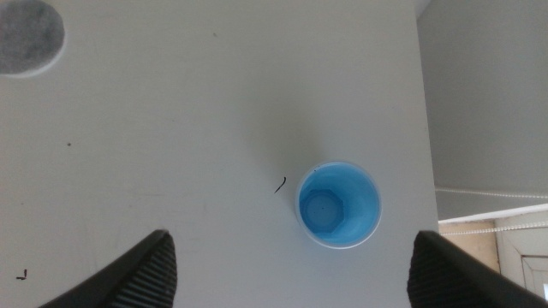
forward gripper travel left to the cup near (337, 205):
24.4 cm.
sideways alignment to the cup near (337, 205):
5.8 cm right.
